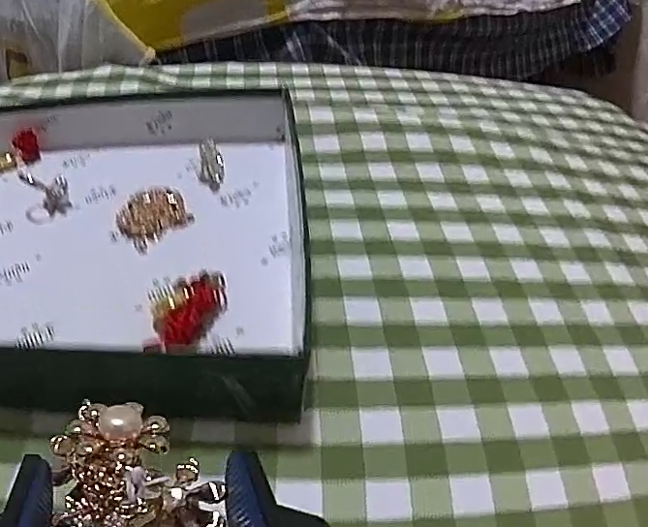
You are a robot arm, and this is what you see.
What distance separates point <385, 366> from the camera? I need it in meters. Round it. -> Approximately 0.22 meters.
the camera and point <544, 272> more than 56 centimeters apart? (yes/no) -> no
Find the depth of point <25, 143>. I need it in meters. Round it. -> That's 0.33 meters.
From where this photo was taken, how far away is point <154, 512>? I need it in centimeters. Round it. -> Point <154, 512> sits about 11 centimeters away.
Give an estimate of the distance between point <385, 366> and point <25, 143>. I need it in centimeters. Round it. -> About 25 centimeters, straight-line.
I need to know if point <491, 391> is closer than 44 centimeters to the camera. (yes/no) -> yes
